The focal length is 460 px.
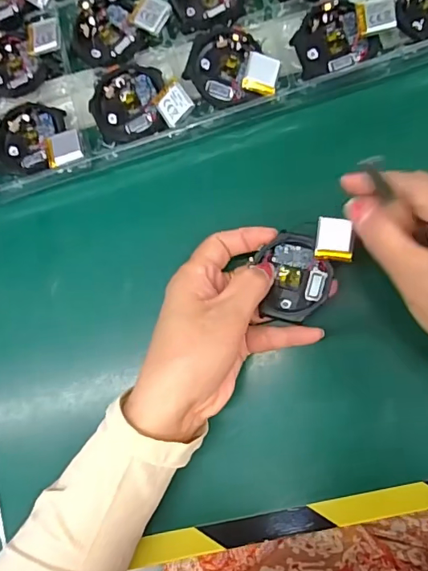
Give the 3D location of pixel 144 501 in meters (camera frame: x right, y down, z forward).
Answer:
(-0.039, 0.124, 0.255)

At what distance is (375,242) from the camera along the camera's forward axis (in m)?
0.235

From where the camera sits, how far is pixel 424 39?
11.58 inches

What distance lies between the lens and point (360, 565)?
36.9 cm

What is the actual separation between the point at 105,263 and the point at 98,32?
0.526ft

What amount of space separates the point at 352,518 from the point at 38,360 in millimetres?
237

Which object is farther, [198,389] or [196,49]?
[196,49]

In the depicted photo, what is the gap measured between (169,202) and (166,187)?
0.010 metres

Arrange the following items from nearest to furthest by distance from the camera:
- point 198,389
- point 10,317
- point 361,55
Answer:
point 198,389 < point 361,55 < point 10,317

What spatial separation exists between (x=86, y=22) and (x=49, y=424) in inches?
10.91

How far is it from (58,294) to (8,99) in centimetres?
13.9

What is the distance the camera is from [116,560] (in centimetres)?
25.8

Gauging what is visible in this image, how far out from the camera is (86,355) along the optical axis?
0.324 meters

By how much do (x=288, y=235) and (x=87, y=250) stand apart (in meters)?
0.144

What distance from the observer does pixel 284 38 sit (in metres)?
0.320

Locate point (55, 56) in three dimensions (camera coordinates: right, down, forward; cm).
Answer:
(-10.8, -15.7, 34.8)

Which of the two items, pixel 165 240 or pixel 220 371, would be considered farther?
pixel 165 240

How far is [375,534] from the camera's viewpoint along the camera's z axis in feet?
1.357

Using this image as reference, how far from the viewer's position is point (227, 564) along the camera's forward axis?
431 millimetres

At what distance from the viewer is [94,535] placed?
0.806 feet

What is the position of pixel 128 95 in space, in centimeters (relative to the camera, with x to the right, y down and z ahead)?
(-5.6, -12.5, 32.9)

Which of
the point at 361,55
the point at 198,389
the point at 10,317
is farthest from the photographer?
the point at 10,317

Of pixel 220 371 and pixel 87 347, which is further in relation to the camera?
pixel 87 347
